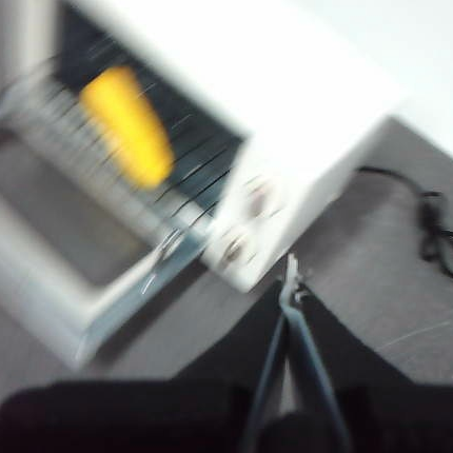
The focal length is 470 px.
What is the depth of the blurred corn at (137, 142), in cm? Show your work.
Actual span ≈ 13.0 cm
Edge pixels: (99, 75), (161, 183)
Span in the image = √((161 − 99)² + (183 − 75)²) = 125 px
Depth = focal length × actual span ÷ span in the image = 470 × 13.0 ÷ 125 = 48.9 cm
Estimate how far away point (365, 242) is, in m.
0.645
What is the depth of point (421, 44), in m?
0.800
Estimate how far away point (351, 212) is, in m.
0.674
